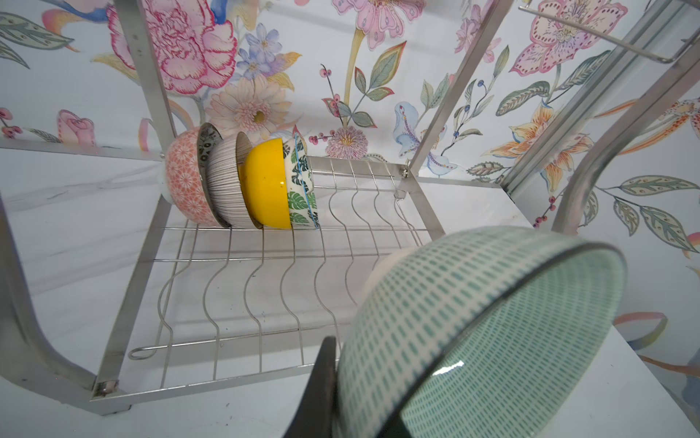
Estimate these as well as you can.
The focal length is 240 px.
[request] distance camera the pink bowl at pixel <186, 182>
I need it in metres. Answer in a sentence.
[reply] In this image, the depth of the pink bowl at pixel <186, 182> is roughly 0.239 m.
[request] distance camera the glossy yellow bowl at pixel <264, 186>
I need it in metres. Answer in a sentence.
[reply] In this image, the depth of the glossy yellow bowl at pixel <264, 186> is roughly 0.266 m.
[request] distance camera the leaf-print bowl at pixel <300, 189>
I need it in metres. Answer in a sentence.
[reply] In this image, the depth of the leaf-print bowl at pixel <300, 189> is roughly 0.267 m.
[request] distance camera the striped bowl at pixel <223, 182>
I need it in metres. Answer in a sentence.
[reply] In this image, the depth of the striped bowl at pixel <223, 182> is roughly 0.252 m.
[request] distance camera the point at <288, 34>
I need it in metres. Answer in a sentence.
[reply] In this image, the depth of the point at <288, 34> is roughly 0.360 m.
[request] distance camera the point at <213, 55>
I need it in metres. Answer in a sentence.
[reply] In this image, the depth of the point at <213, 55> is roughly 0.360 m.
